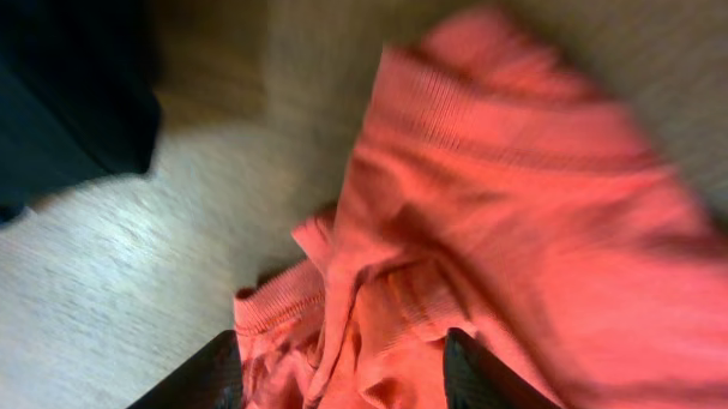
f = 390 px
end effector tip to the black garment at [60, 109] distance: 0.103 metres
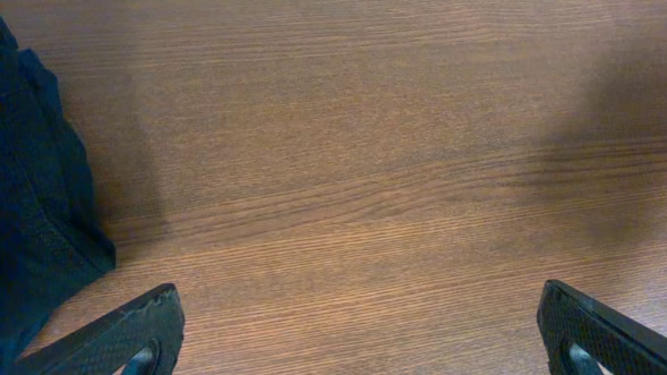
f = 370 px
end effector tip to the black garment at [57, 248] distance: 0.224 metres
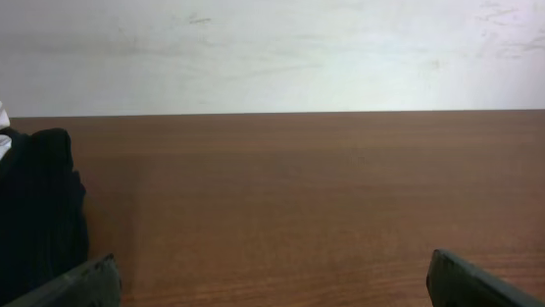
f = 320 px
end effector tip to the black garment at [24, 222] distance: 0.261 metres
